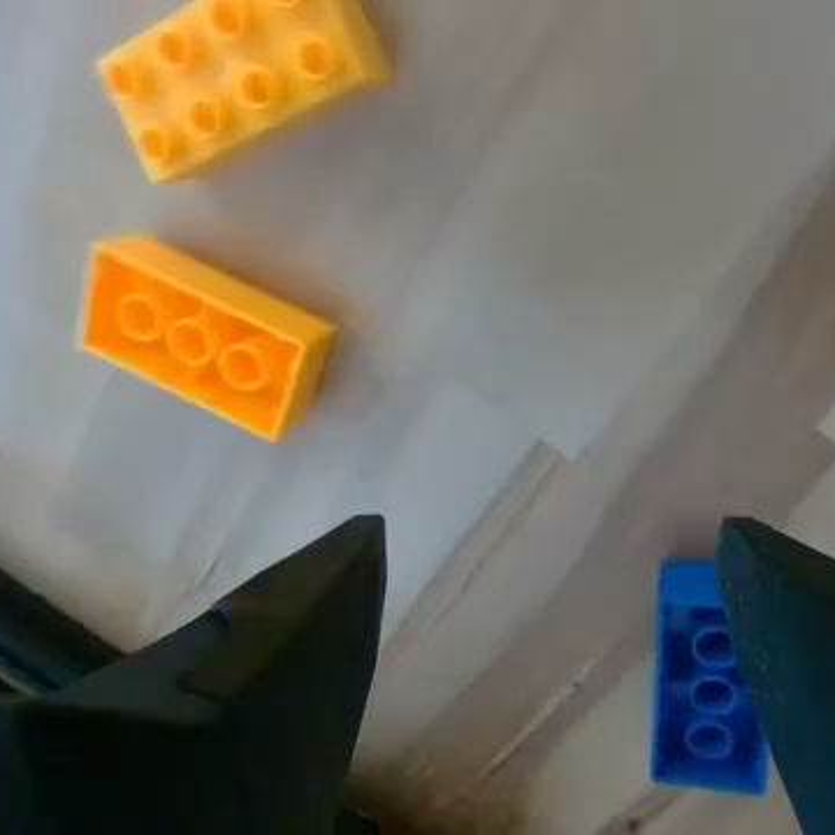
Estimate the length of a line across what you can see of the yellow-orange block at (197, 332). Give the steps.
True size ≈ 3.6 cm
Opposite edges: (170, 390), (225, 275)
Size in the image = √((225 - 170)² + (390 - 275)²) = 127 px
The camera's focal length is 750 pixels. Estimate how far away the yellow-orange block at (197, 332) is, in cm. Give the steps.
Distance = focal length × true size / size in the image = 750 × 3.6 / 127 = 21.3 cm
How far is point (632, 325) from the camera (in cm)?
19.9
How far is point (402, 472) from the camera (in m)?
0.229
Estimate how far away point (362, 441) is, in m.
0.228
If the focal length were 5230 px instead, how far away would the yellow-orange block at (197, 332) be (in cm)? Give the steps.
Distance = focal length × true size / size in the image = 5230 × 3.6 / 127 = 148.3 cm
